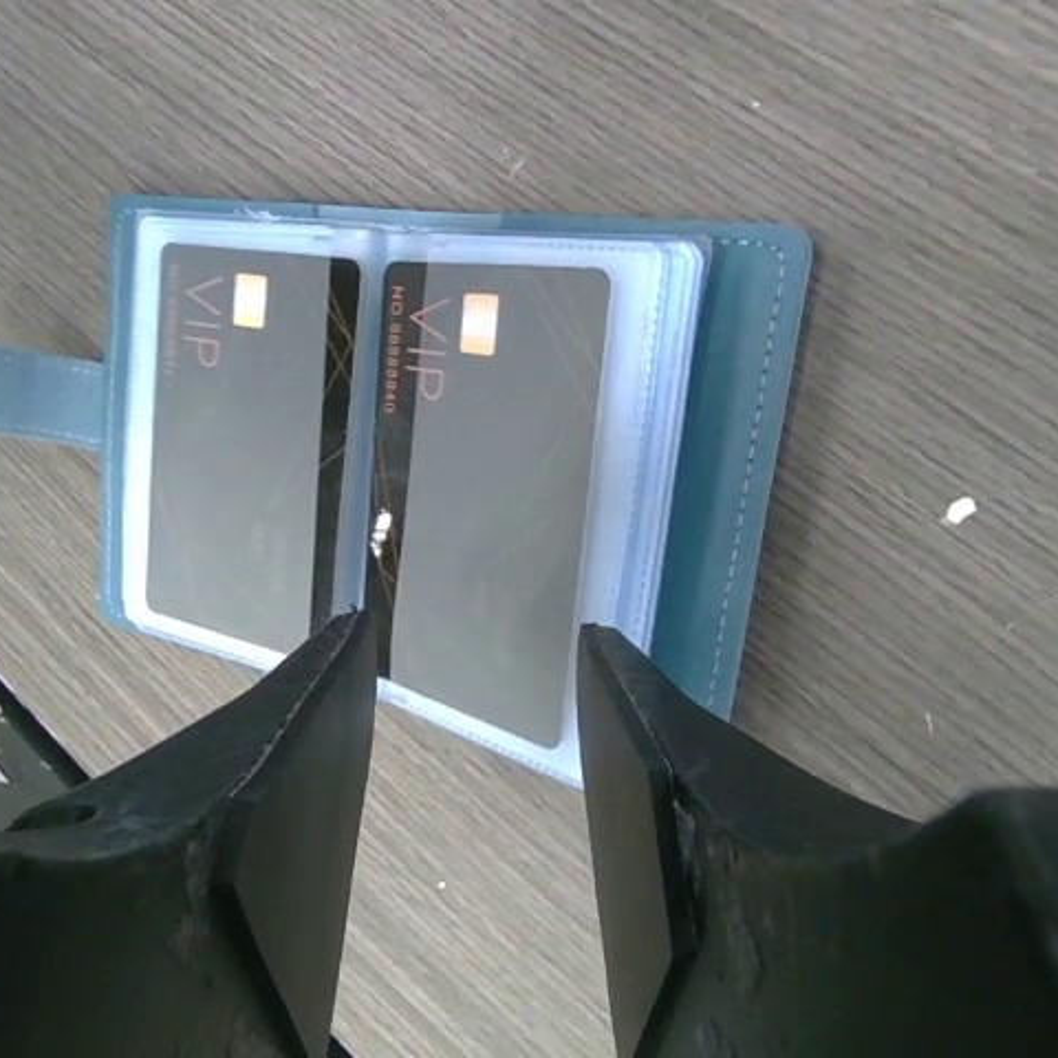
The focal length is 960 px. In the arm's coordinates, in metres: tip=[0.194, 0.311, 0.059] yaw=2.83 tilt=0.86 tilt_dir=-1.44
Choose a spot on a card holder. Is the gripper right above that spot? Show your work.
Card holder: pixel (587, 479)
Where the gripper would land: (548, 603)
Gap right in the image ≈ 0.008 m
Gap up in the image ≈ 0.024 m
Image right, in the arm's axes = (cos(yaw), sin(yaw)) = (cos(2.83), sin(2.83)) = (-0.952, 0.307)
Image up, in the arm's axes = (-sin(yaw), cos(yaw)) = (-0.307, -0.952)
Move = gap right × image right + gap up × image up = 0.008 × (-0.952, 0.307) + 0.024 × (-0.307, -0.952) = (-0.015, -0.020) m
Target = tip + move = (0.194, 0.311) + (-0.015, -0.020) = (0.179, 0.291) m
Length of the move = √((-0.015)² + (-0.020)²) = 0.025 m
Lined up (within 0.02 m)? 0.025 ≥ 0.02, so no
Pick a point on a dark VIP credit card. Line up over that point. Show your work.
Dark VIP credit card: pixel (497, 329)
Where the gripper would land: (548, 603)
Gap right in the image ≈ -0.010 m
Gap up in the image ≈ 0.051 m
Image right, in the arm's axes = (cos(yaw), sin(yaw)) = (cos(2.83), sin(2.83)) = (-0.952, 0.307)
Image up, in the arm's axes = (-sin(yaw), cos(yaw)) = (-0.307, -0.952)
Move = gap right × image right + gap up × image up = -0.010 × (-0.952, 0.307) + 0.051 × (-0.307, -0.952) = (-0.006, -0.052) m
Target = tip + move = (0.194, 0.311) + (-0.006, -0.052) = (0.188, 0.259) m
Length of the move = √((-0.006)² + (-0.052)²) = 0.052 m
Lined up before moving (within 0.02 m)? 0.052 ≥ 0.02, so no
